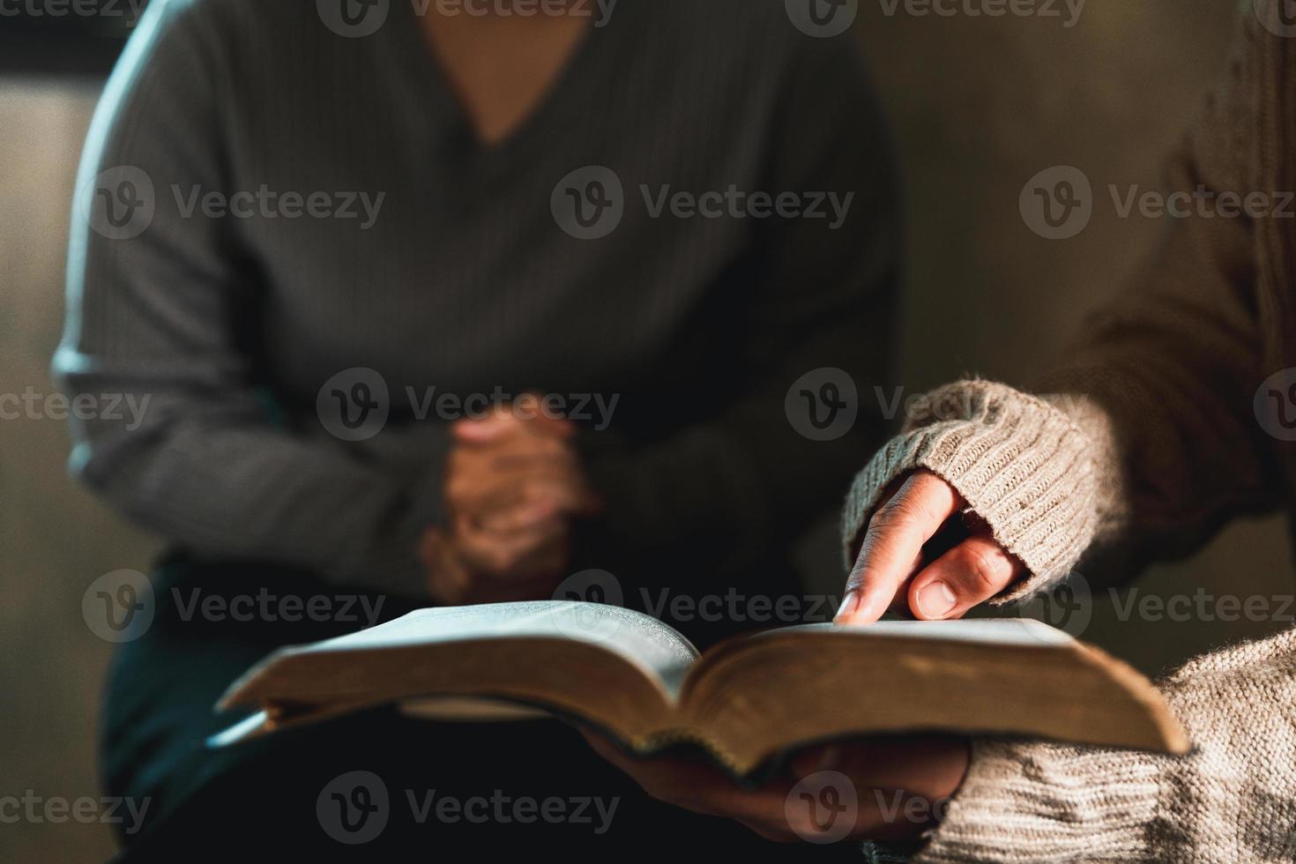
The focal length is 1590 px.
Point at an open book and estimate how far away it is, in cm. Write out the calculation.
Position in the image: (718, 687)
Edges: (251, 671), (1161, 703)
Apparent size = sqrt((1161 - 251)**2 + (703 - 671)**2) = 911 px
True size ~ 24.2 cm
Distance from the camera = focal length * true size / apparent size = 1590 * 24.2 / 911 = 42.2 cm
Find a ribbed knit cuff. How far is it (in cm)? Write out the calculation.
Position in the image: (995, 474)
Edges: (892, 441), (1097, 508)
Apparent size = sqrt((1097 - 892)**2 + (508 - 441)**2) = 216 px
True size ~ 7.3 cm
Distance from the camera = focal length * true size / apparent size = 1590 * 7.3 / 216 = 53.7 cm
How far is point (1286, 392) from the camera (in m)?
0.64
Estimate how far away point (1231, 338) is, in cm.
65.8
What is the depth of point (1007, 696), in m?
0.40
